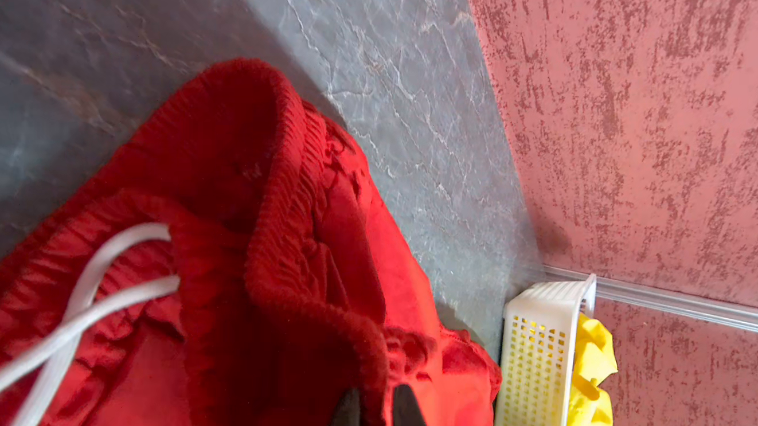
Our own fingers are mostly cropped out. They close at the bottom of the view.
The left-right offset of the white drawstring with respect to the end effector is 4in left.
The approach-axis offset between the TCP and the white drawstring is 1in.
